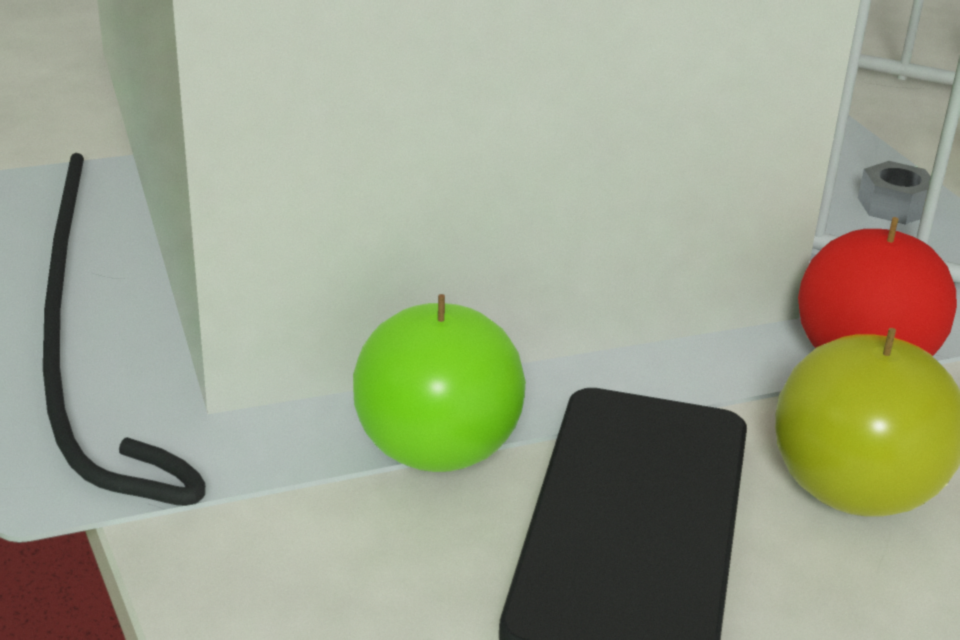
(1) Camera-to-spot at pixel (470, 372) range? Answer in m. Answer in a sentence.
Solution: The spot at pixel (470, 372) lies at roughly 0.484 m from the camera.
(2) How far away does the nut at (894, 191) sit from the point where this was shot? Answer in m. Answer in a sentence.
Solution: Relative to the camera, the nut at (894, 191) sits at a depth of 0.687 m.
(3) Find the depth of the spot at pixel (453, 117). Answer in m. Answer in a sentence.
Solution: Along the camera's viewing axis, the spot at pixel (453, 117) is 0.507 m out.
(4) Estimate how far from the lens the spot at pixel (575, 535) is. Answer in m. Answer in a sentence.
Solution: From the lens, the spot at pixel (575, 535) is about 0.478 m away.
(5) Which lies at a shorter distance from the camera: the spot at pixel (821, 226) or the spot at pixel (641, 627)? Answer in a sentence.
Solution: The spot at pixel (821, 226) and the spot at pixel (641, 627) differ in depth, and the closer of them is the spot at pixel (641, 627).
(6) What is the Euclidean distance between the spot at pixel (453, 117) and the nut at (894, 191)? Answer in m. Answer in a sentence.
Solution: The real-world distance between the spot at pixel (453, 117) and the nut at (894, 191) is approximately 0.280 m.
